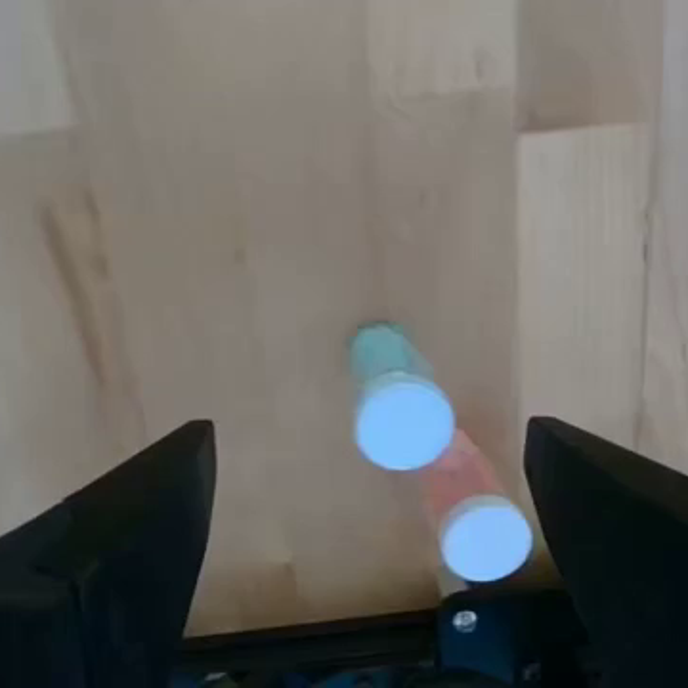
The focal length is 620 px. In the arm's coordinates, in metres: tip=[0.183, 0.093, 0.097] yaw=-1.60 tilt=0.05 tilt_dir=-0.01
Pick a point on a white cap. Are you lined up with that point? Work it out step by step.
White cap: pixel (486, 541)
Where the gripper would land: (358, 297)
Gap right in the image: about 0.035 m
Gap up in the image: about -0.058 m
Image right, in the arm's axes = (cos(yaw), sin(yaw)) = (cos(-1.60), sin(-1.60)) = (-0.029, -1.000)
Image up, in the arm's axes = (-sin(yaw), cos(yaw)) = (1.000, -0.029)
Move = gap right * image right + gap up * image up = 0.035 * (-0.029, -1.000) + (-0.058) * (1.000, -0.029) = (-0.059, -0.033) m
Goal = tip + move = (0.183, 0.093) + (-0.059, -0.033) = (0.124, 0.060) m
Length of the move = sqrt((-0.059)^2 + (-0.033)^2) = 0.068 m
Lined up (within 0.02 m)? 0.068 >= 0.02, so no
